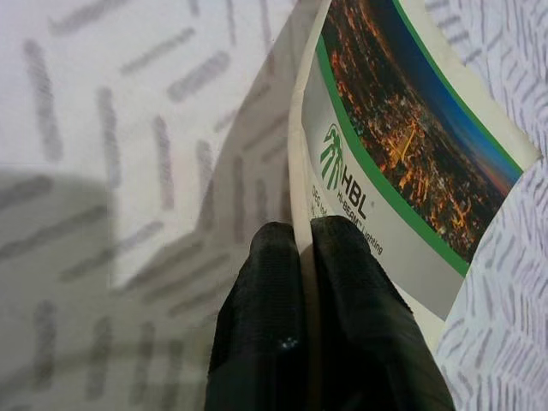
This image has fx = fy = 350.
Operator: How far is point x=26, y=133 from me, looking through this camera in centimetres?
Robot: Approx. 8.1 cm
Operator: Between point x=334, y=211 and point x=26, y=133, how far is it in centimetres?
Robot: Approx. 9.5 cm
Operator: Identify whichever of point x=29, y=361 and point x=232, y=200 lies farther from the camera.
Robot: Point x=232, y=200
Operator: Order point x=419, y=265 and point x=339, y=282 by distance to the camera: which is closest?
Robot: Point x=339, y=282
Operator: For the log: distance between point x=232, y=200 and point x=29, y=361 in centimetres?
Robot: Approx. 6.7 cm
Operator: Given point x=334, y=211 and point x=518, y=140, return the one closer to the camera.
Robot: Point x=334, y=211
